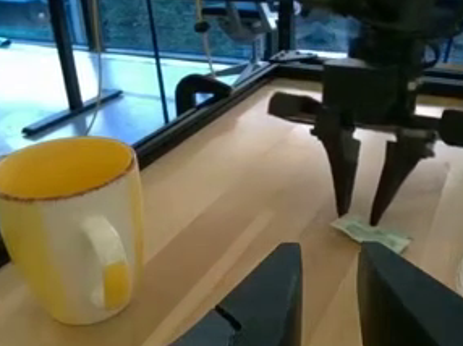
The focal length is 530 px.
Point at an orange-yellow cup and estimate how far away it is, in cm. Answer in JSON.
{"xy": [72, 265], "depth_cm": 29.8}
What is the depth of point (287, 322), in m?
0.07
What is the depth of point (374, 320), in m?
0.09
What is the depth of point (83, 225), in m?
0.29
